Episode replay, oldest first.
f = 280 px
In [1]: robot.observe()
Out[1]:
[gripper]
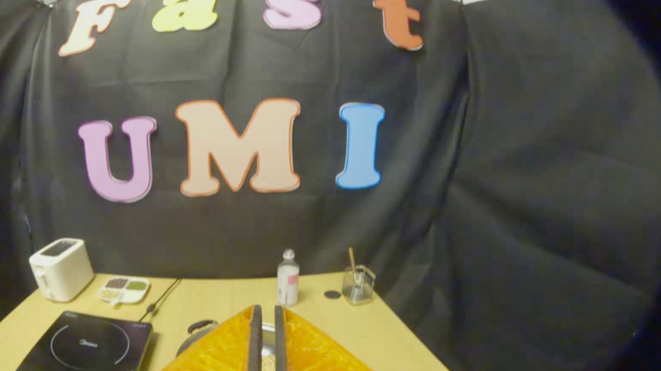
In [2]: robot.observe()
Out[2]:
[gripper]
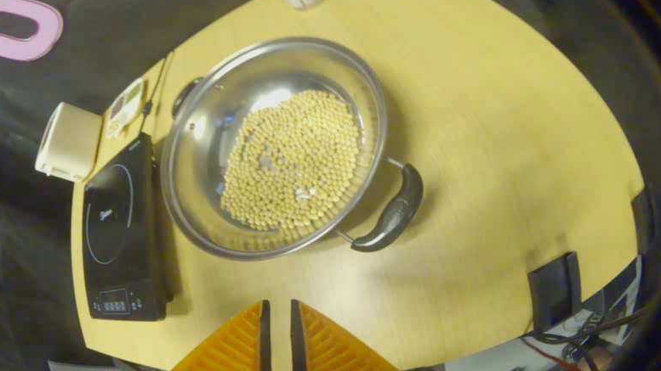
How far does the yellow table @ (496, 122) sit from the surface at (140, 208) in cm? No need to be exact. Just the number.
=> 49
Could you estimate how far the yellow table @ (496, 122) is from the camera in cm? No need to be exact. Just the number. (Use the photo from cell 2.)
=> 25
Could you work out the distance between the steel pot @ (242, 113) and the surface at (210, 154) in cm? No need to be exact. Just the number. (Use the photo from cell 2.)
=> 8
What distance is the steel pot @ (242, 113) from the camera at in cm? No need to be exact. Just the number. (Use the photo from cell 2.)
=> 35
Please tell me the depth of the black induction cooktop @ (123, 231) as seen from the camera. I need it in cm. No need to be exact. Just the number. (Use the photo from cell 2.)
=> 33
